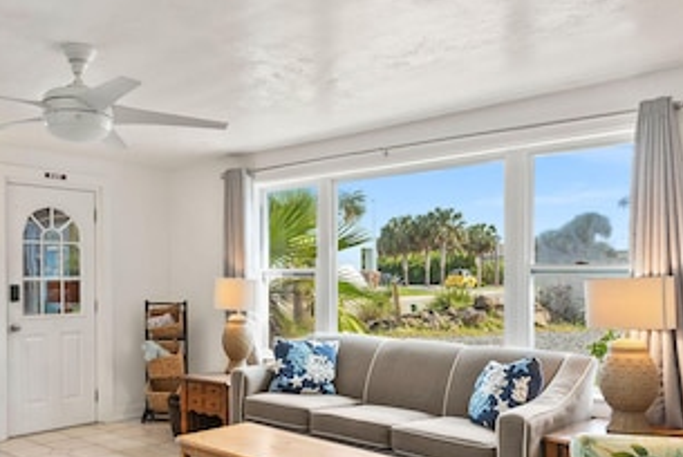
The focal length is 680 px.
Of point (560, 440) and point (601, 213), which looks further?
point (601, 213)

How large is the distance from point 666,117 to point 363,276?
7.16 feet

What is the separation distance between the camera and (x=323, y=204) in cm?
543

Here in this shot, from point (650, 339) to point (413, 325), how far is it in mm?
1588

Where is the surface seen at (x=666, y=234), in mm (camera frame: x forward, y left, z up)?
(3862, -1610, -55)

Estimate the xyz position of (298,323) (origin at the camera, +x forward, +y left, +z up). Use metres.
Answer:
(5.58, 0.37, -0.79)

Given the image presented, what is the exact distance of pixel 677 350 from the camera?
3733mm

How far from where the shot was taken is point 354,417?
4.05 metres

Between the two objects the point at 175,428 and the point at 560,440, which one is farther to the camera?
the point at 175,428

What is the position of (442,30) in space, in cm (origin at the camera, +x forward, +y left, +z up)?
(315, -40, 83)

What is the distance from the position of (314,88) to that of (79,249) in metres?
2.79

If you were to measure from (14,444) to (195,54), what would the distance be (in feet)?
11.2

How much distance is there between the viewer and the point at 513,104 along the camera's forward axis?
4.51 meters

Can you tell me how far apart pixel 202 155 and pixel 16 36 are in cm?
294

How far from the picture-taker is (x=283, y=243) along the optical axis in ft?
18.8

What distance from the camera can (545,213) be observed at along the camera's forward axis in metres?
4.49

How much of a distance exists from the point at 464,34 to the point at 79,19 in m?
1.66

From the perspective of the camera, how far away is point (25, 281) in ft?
16.8

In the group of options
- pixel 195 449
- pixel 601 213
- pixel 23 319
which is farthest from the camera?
pixel 23 319

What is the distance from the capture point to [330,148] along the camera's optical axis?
5335mm

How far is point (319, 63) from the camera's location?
3.50 m

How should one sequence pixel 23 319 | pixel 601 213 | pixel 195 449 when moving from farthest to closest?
1. pixel 23 319
2. pixel 601 213
3. pixel 195 449

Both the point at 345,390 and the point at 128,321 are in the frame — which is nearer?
the point at 345,390
